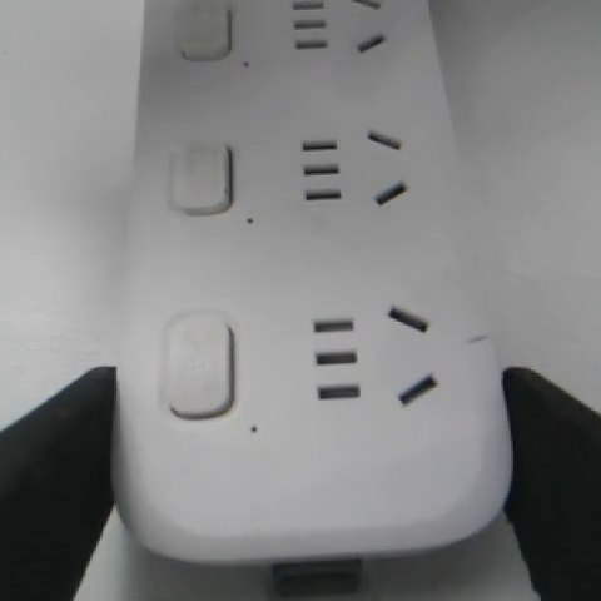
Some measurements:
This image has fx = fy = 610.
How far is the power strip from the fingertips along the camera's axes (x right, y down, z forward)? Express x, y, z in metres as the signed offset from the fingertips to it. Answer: (-0.001, -0.001, -0.020)
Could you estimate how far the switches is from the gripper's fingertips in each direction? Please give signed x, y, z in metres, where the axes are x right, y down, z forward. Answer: (-0.021, -0.016, -0.013)
